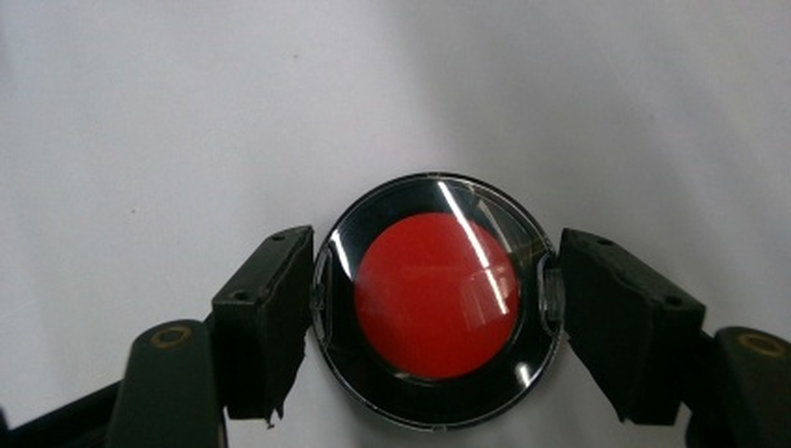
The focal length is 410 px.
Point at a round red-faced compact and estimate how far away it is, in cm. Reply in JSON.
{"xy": [437, 333], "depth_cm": 8.3}
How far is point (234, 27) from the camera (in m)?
0.12
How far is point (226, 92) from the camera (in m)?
0.12
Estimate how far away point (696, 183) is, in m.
0.11
